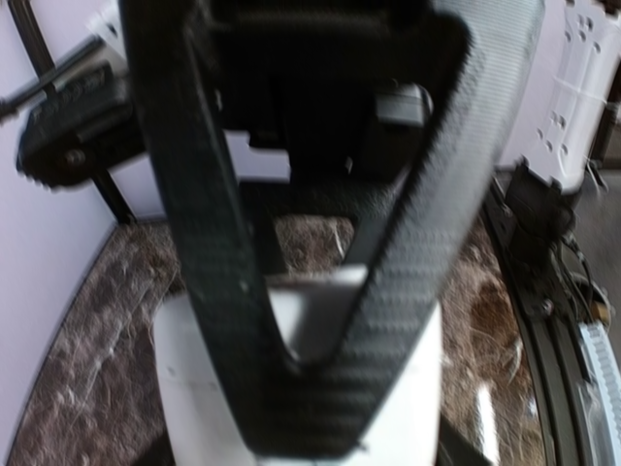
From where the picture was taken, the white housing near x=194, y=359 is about 5.2 centimetres away.
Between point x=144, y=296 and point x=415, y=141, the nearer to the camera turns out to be point x=415, y=141.
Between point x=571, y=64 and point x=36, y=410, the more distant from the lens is point x=36, y=410.
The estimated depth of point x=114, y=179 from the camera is 65.5 centimetres.
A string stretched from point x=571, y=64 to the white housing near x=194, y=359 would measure 36.8 centimetres.
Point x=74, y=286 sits 54.3 centimetres from the camera.
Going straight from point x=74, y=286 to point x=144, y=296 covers 20.2 centimetres.
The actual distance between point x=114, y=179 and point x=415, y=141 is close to 72.2 centimetres.
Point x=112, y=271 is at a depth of 54.6 centimetres.
